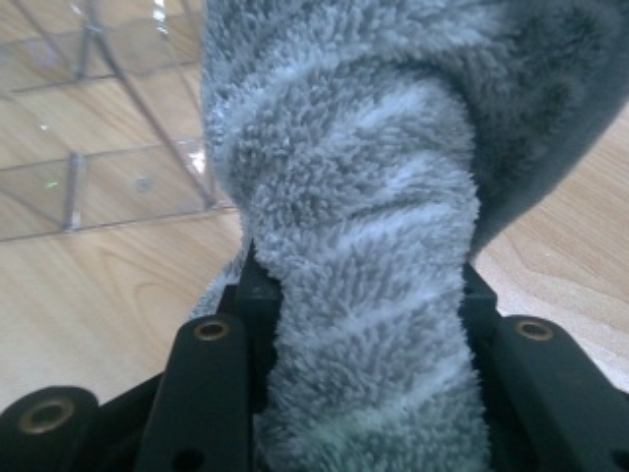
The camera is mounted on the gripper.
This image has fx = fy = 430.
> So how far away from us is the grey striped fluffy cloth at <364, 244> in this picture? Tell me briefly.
Roughly 7.3 centimetres from the viewpoint.
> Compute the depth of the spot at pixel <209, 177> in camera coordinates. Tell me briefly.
It's about 23.2 centimetres away.
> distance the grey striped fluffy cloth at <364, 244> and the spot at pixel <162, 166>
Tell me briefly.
My estimate is 19.3 centimetres.
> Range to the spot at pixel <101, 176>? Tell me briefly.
It's about 23.7 centimetres away.
